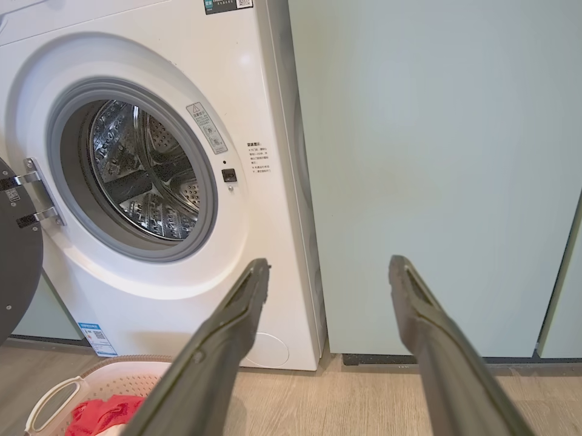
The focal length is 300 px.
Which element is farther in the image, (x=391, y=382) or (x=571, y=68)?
(x=391, y=382)

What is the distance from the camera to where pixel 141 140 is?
0.809m

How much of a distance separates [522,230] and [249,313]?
20.17 inches

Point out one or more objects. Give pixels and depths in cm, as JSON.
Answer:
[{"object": "basket", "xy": [121, 378], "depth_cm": 62.3}, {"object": "clothes", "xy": [102, 411], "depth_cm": 55.0}]

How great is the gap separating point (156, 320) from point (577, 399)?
90.1 centimetres

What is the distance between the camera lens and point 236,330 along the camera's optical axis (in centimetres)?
7.5

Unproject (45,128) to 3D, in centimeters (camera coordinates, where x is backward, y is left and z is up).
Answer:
(-55.6, 43.5, 15.9)

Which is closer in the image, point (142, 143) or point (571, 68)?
point (571, 68)

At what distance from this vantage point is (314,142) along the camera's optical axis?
17.20 inches

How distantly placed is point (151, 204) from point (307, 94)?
1.799 feet

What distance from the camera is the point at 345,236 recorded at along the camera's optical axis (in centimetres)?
49.3

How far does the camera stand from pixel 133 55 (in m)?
0.455

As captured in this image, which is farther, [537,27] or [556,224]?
[556,224]

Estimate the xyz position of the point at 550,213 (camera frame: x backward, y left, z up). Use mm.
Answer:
(-404, -399, 7)

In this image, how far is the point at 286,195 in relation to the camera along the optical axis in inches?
18.92

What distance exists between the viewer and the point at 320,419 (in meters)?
0.579

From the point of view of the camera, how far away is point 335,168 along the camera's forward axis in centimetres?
44.8

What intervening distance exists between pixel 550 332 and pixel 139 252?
82.3cm
